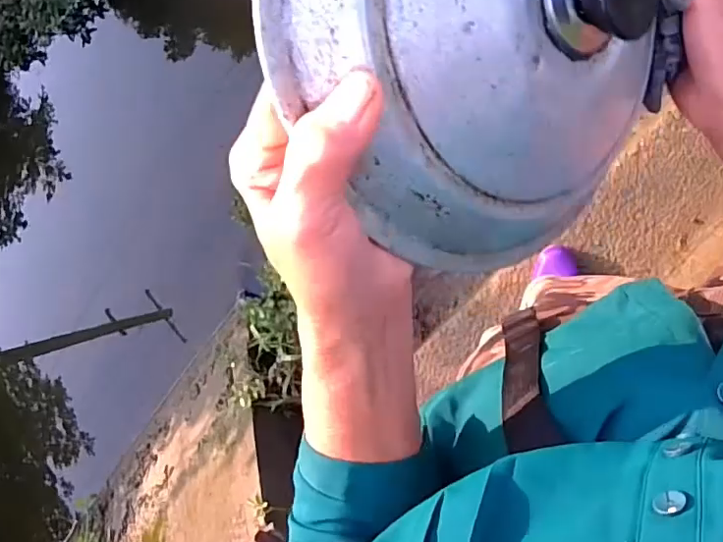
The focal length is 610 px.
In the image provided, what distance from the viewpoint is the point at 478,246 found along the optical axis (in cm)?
26.7

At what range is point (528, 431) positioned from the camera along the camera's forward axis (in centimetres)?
32.0

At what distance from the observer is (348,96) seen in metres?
0.191

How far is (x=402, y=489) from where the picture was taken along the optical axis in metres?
0.298

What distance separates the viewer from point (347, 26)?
18.7cm

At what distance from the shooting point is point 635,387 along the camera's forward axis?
0.299m

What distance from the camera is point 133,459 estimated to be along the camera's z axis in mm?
1853

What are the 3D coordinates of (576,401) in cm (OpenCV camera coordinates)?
(11.6, 7.2, 31.1)

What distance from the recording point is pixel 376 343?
10.43 inches

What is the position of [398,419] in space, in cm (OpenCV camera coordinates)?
(1.7, 7.2, 28.9)

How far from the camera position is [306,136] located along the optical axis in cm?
19.5
